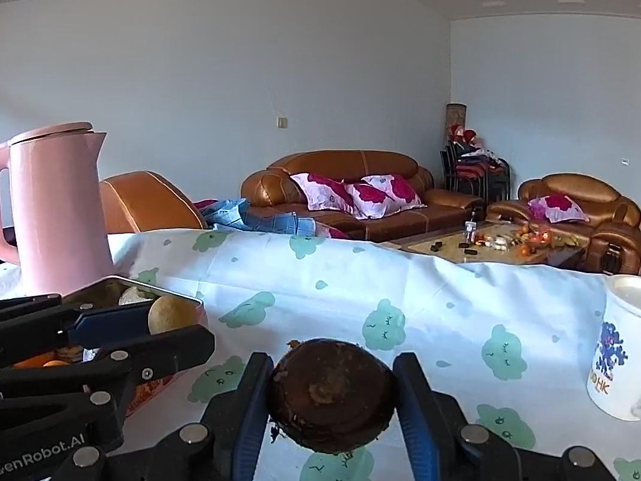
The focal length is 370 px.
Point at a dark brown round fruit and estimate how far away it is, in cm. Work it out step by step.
Position in the image: (331, 398)
Edge pixels: (272, 377), (391, 416)
Span in pixels = sqrt((391 - 272)**2 + (416 - 377)**2) = 125 px
Actual span ~ 3.7 cm
Distance = focal length * actual span / span in pixels = 370 * 3.7 / 125 = 11.0 cm
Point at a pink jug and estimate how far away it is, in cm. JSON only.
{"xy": [60, 253], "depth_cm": 36.1}
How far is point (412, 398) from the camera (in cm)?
9.4
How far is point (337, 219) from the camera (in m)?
2.292
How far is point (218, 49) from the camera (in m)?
2.381
